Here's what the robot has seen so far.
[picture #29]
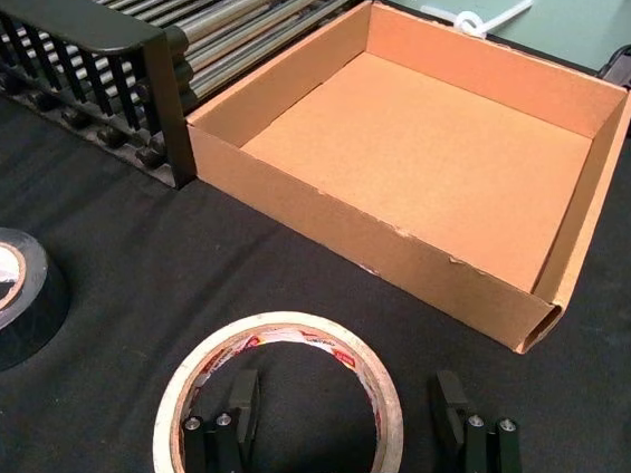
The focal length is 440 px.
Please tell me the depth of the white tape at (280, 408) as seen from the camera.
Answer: 175 millimetres from the camera.
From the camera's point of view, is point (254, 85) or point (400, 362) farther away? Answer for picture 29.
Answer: Point (254, 85).
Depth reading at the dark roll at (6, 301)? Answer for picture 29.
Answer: Estimated at 174 millimetres.
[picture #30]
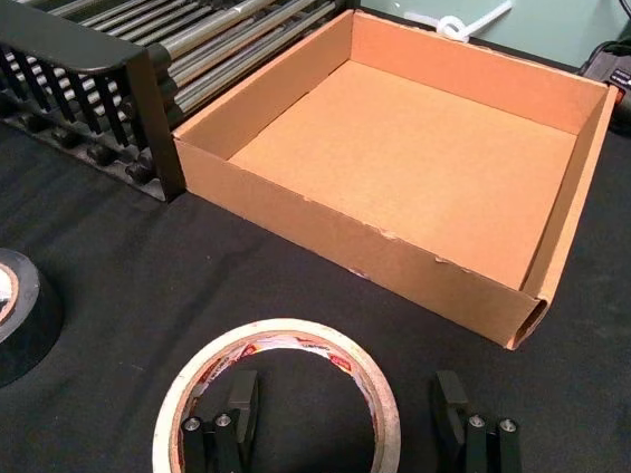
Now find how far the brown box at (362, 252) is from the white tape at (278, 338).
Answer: Around 56 millimetres.
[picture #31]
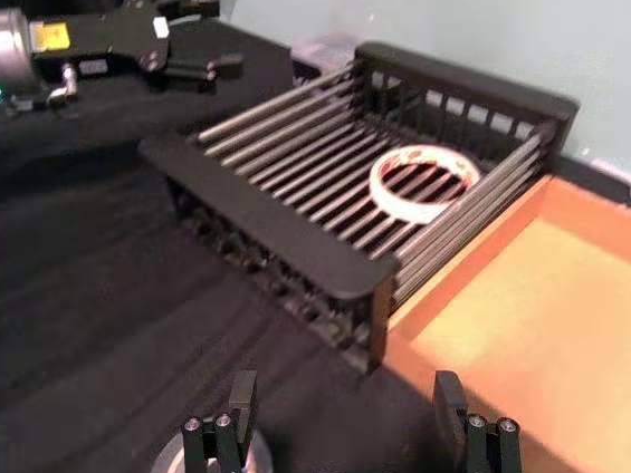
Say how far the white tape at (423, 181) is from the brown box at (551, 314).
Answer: Looks like 159 millimetres.
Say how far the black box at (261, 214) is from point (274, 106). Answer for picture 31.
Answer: Close to 161 millimetres.
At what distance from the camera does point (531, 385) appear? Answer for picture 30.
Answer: Roughly 184 millimetres.
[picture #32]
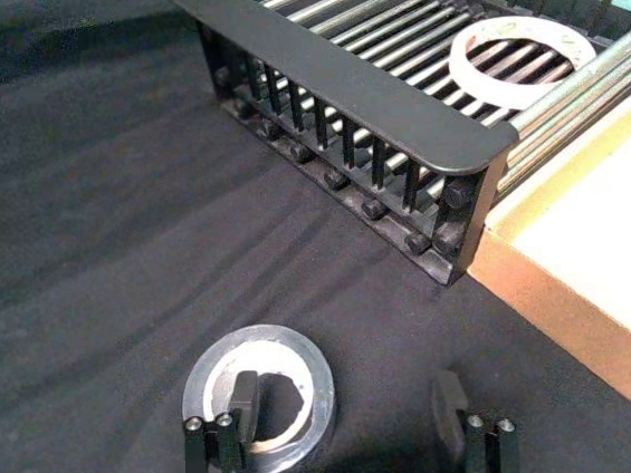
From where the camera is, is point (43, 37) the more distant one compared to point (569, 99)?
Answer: Yes
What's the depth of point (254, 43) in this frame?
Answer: Its depth is about 213 millimetres.
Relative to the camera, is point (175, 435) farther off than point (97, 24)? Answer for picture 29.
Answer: No
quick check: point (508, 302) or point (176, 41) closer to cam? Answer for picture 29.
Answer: The closer one is point (508, 302).
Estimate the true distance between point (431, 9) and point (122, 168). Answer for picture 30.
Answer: Straight line: 323 millimetres.
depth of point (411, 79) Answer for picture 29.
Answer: Approximately 341 millimetres.
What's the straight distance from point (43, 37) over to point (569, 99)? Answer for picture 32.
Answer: About 461 millimetres, straight-line.
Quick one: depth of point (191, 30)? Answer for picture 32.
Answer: Approximately 413 millimetres.
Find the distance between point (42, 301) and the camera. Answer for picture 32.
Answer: It's roughly 237 millimetres from the lens.
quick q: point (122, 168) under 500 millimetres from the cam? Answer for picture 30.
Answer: Yes
